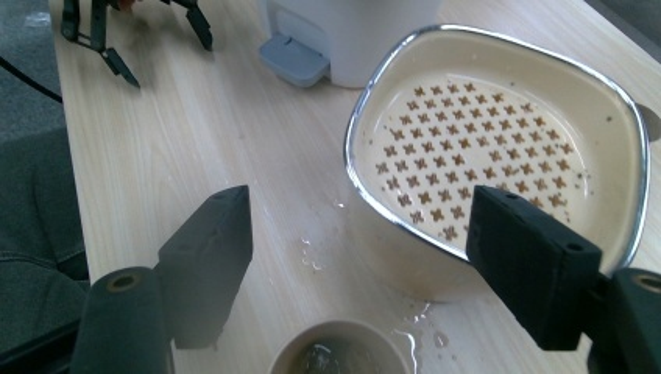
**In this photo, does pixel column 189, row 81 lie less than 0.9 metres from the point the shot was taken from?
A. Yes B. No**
A

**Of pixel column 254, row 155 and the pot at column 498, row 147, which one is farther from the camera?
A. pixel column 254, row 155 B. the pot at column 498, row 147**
A

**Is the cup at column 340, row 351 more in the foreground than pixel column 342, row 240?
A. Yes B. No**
A

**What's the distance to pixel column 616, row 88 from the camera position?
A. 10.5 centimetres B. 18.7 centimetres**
B

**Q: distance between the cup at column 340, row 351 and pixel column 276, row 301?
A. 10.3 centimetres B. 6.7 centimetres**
B

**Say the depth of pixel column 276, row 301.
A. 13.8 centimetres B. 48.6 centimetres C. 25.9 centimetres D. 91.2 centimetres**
C

